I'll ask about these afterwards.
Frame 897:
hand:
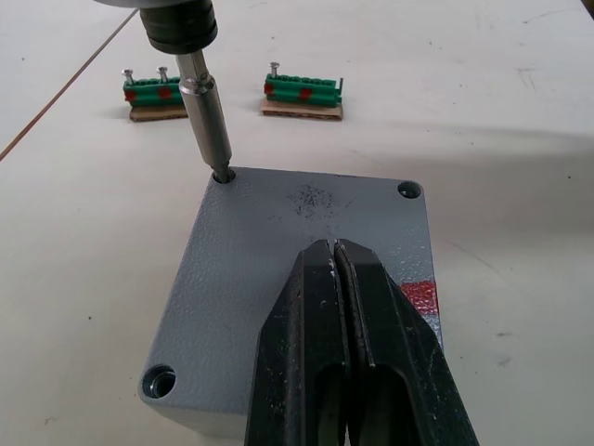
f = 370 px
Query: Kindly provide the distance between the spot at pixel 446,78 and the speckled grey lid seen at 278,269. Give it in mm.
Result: About 224 mm.
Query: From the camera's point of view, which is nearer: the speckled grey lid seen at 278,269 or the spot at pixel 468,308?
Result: The speckled grey lid seen at 278,269.
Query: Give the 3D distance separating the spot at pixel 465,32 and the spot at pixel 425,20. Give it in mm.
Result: About 35 mm.
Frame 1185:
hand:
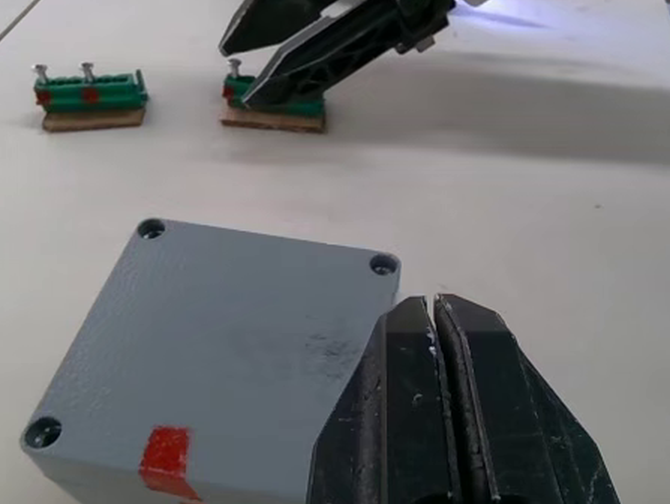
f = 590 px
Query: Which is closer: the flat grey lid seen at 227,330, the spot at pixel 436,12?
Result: The flat grey lid seen at 227,330.
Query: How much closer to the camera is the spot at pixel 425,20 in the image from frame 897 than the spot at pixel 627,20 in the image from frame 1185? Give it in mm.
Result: 67 mm.
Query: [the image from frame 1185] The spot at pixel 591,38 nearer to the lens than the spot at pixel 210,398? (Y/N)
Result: N.
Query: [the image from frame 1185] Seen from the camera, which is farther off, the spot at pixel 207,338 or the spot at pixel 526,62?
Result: The spot at pixel 526,62.
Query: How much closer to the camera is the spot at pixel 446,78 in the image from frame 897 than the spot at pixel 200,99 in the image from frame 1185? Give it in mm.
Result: 39 mm.
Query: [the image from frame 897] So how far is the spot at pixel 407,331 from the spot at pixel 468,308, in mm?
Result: About 105 mm.
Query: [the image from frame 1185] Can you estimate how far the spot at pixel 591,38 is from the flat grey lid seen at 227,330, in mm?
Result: About 323 mm.
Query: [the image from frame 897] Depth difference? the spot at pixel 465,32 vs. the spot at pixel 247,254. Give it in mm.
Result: About 195 mm.
